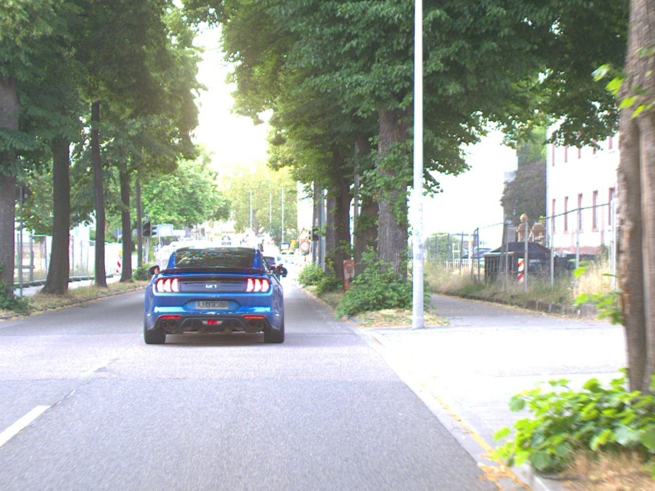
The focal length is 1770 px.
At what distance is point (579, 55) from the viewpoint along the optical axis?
3598 centimetres

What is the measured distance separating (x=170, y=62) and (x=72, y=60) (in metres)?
12.1

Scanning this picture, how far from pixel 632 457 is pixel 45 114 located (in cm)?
3122

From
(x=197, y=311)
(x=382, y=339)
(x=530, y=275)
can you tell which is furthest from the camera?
(x=530, y=275)

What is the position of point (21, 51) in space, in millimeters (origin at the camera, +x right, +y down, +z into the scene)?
(-6450, -4062, 37242)

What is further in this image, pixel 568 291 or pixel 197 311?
pixel 568 291

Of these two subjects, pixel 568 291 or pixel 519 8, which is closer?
pixel 519 8

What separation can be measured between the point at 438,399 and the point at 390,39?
1867 centimetres

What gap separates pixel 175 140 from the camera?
75433 mm

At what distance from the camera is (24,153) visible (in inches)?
1535

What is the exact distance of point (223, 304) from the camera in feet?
75.2

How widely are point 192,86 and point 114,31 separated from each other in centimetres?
1603

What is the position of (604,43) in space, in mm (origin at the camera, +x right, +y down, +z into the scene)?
(5535, -4018, 35575)

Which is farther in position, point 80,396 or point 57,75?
point 57,75

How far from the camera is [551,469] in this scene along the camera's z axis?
9.82m

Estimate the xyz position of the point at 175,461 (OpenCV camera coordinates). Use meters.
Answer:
(-0.99, 1.40, 11.53)

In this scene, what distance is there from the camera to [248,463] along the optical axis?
11452mm

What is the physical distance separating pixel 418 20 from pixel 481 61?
1418 millimetres

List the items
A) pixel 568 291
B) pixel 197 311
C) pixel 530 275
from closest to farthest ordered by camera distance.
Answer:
pixel 197 311, pixel 568 291, pixel 530 275

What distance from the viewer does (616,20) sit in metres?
35.9

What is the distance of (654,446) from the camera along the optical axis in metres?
9.60

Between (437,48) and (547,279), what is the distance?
45.4ft

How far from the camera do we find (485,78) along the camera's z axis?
109 ft
